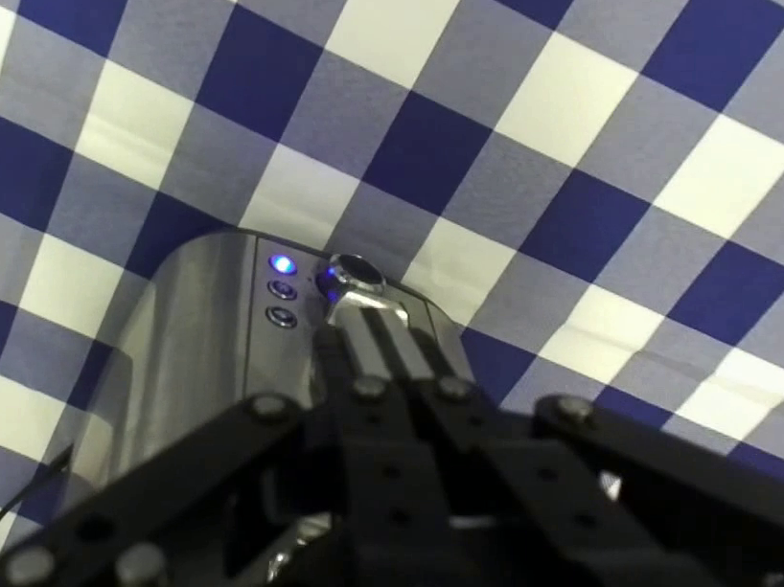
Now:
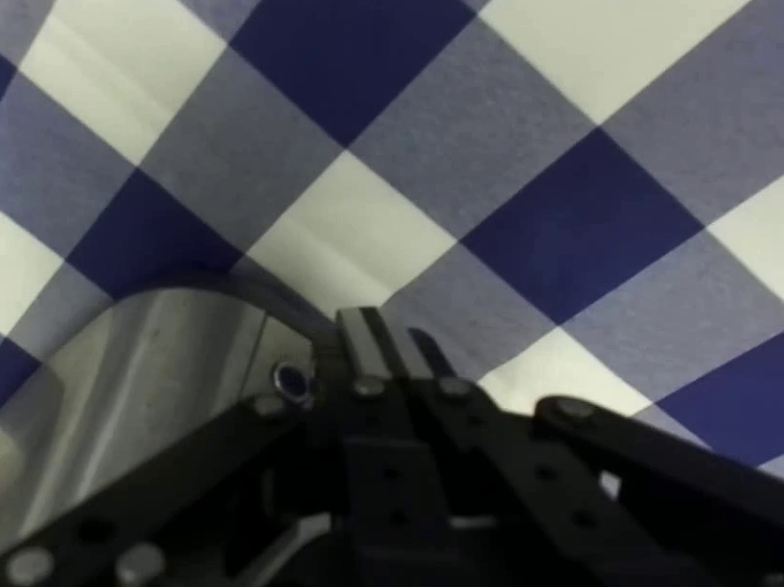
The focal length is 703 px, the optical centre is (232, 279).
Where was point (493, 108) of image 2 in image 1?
[349, 97]
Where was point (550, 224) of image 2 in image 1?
[405, 154]
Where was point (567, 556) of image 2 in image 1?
on the gripper
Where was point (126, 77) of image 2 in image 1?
[140, 138]
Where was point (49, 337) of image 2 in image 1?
[123, 329]
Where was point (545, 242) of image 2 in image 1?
[407, 166]
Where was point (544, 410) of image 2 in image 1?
on the gripper
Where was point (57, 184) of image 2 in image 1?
[110, 217]
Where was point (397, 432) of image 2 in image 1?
on the gripper
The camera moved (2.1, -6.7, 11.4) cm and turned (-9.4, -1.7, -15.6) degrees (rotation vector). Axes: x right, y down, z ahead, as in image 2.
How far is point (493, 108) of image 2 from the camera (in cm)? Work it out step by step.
In image 1: (349, 97)
Lens distortion: small
Corrected for the turn = (349, 97) rotated by (9.4, 1.7, 15.6) degrees = (441, 12)
Shift in y = 12 - 108 = -96 px
Pixels from centre = 12 - 279 = -267 px
Depth = (focal length * move down - pixels from centre * move ahead) / shift = (703 * (-6.7) - (-267) * 11.4) / (-96) = (-4710.1 - (-3043.8)) / (-96) = -1666.3 / (-96) = 17.4 cm
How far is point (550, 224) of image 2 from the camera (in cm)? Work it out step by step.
In image 1: (405, 154)
Lens distortion: small
Corrected for the turn = (405, 154) rotated by (9.4, 1.7, 15.6) degrees = (479, 88)
Shift in y = 88 - 224 = -136 px
Pixels from centre = 88 - 279 = -191 px
Depth = (focal length * move down - pixels from centre * move ahead) / shift = (703 * (-6.7) - (-191) * 11.4) / (-136) = (-4710.1 - (-2177.4)) / (-136) = -2532.7 / (-136) = 18.6 cm
